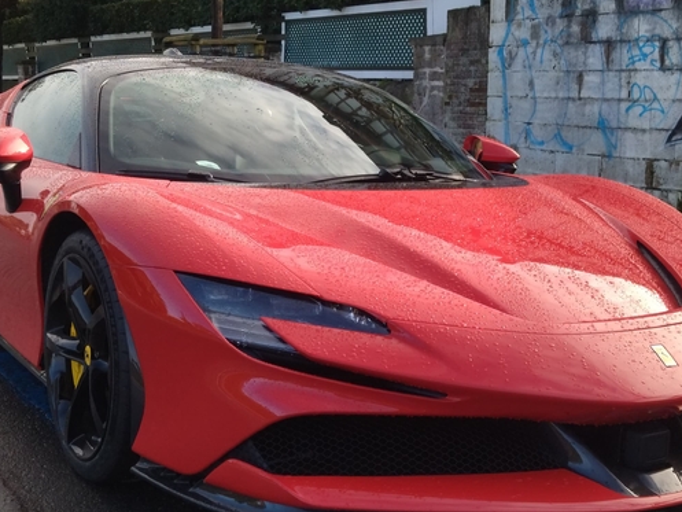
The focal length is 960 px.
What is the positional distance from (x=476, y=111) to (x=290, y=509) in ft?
25.6

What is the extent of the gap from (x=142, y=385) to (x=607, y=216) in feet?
5.26

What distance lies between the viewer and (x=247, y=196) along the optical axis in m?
2.69

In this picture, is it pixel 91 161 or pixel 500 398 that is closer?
pixel 500 398

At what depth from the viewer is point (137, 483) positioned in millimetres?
2728

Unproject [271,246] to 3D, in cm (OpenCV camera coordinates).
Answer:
(-17, -2, 233)

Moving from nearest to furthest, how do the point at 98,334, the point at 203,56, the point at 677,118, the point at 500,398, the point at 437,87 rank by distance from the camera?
1. the point at 500,398
2. the point at 98,334
3. the point at 203,56
4. the point at 677,118
5. the point at 437,87

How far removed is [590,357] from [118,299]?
1170mm

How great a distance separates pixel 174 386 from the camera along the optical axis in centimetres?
226

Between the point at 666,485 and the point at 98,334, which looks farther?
the point at 98,334

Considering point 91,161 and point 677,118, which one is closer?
point 91,161

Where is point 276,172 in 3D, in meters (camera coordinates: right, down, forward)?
(-0.20, -0.26, 2.99)

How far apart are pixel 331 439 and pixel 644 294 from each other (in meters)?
0.93

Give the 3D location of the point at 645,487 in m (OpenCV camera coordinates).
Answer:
(0.66, 0.51, 2.09)

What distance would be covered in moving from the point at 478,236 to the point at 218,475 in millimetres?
955

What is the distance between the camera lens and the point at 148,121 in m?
3.15

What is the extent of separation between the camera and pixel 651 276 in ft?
8.62

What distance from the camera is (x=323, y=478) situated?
2.10 metres

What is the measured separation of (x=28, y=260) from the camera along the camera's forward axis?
306cm

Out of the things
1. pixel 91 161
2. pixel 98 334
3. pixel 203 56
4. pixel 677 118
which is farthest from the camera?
pixel 677 118

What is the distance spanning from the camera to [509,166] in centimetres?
422

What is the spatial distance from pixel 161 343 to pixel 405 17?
380 inches

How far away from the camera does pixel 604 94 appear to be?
770 cm
